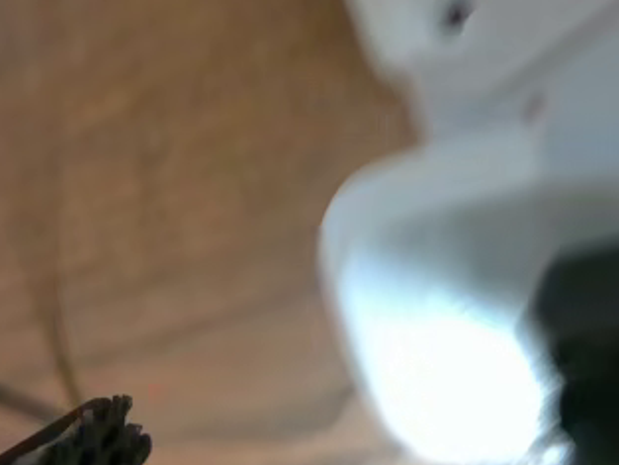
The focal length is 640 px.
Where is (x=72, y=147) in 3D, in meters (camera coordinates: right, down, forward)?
(-0.065, -0.024, 0.193)

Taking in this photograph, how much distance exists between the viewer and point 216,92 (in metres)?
0.167

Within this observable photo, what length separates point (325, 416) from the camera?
183 mm

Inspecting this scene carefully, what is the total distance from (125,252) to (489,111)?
122 mm

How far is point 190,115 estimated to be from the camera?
0.173m

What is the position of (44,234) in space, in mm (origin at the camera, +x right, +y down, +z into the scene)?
(-77, 0, 208)

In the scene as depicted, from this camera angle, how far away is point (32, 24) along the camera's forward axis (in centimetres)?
18.7

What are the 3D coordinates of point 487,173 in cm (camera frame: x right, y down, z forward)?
(2.4, -0.8, 8.5)

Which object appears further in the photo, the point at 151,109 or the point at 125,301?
the point at 125,301

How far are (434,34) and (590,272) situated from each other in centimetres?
5.4

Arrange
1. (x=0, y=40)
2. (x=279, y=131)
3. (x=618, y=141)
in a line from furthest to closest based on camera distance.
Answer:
1. (x=0, y=40)
2. (x=279, y=131)
3. (x=618, y=141)

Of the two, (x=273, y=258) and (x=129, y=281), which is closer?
(x=273, y=258)

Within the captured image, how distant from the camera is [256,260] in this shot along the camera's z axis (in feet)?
0.582

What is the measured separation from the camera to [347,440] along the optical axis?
182mm

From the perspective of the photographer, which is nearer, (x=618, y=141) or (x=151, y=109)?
(x=618, y=141)

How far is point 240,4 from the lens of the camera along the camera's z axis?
15.7 cm

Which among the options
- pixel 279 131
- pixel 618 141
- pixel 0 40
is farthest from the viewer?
pixel 0 40

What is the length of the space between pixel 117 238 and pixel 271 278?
4.9 centimetres

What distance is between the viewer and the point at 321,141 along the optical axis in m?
0.158

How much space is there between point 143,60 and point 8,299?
0.096 meters

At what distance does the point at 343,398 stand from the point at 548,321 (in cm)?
10.8

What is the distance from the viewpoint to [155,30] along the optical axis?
0.170m

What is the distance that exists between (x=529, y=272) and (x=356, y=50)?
82mm
